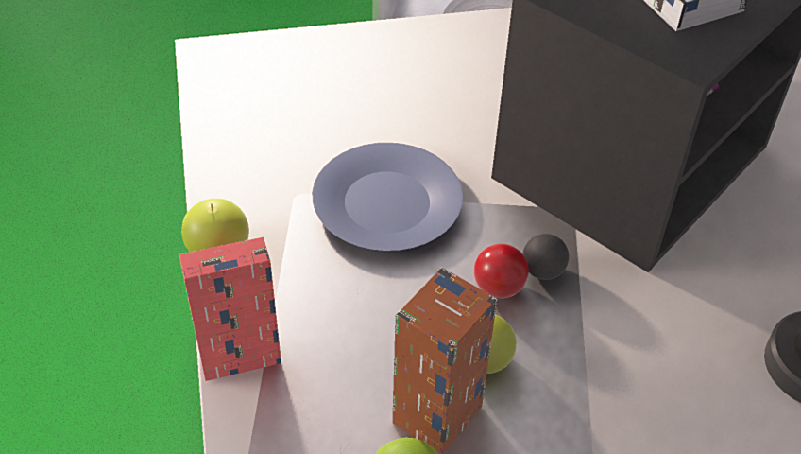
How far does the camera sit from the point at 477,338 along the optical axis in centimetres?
103.6

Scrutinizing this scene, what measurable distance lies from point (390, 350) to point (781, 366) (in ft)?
1.465

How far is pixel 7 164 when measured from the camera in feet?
8.610

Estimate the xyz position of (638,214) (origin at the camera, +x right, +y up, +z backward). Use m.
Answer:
(0.289, 0.016, -1.268)

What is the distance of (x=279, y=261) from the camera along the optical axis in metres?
1.314

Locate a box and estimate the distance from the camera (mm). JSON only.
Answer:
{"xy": [441, 358], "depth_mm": 1009}

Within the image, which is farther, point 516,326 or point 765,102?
point 765,102

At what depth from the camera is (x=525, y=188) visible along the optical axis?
4.547 feet

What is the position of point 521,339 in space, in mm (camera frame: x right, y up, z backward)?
(144, -133, -1240)

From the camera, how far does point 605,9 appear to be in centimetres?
118.6

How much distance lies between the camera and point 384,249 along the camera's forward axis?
1.306m

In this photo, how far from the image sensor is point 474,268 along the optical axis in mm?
1262

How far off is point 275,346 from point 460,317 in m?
0.266

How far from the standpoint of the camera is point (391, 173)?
1419 mm

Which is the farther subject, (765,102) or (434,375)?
(765,102)

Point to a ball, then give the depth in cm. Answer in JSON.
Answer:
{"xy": [546, 256], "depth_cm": 126.2}

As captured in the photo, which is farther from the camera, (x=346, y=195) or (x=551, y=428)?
(x=346, y=195)

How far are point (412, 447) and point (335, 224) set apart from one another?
1.233ft

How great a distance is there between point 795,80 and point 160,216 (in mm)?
1518
